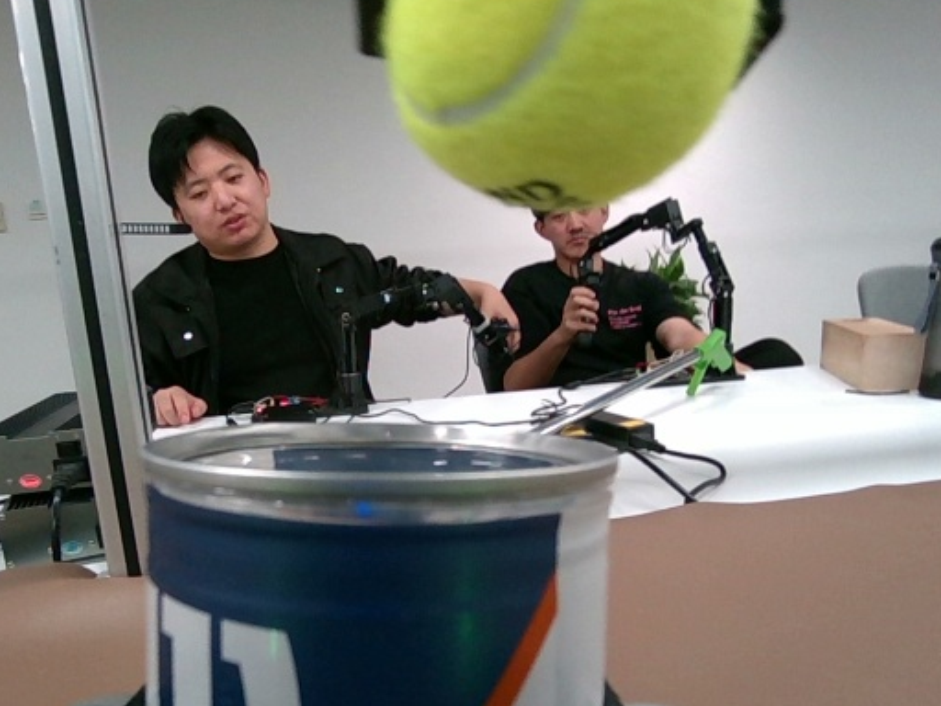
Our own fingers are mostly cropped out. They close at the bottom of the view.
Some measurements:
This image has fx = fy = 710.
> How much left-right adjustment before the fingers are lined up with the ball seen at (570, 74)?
3.7 cm to the right
